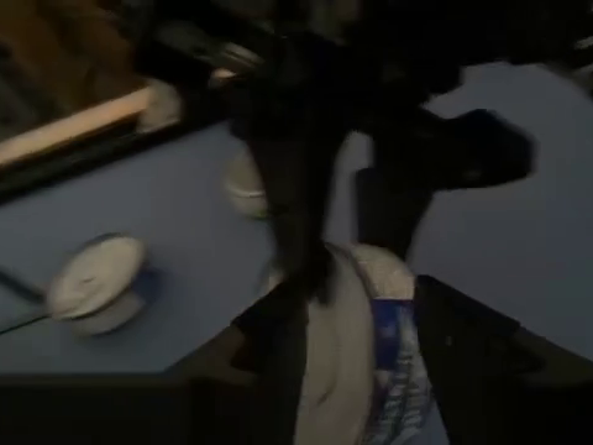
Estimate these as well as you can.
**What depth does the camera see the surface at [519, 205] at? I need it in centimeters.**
29.0 centimeters.

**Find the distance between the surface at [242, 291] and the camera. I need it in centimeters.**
32.3 centimeters.

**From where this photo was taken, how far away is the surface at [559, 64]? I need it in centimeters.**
38.0 centimeters.

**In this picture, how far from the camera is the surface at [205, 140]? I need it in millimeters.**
492 millimeters.

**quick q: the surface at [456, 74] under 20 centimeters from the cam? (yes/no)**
Yes.

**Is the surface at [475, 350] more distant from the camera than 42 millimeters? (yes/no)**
Yes.

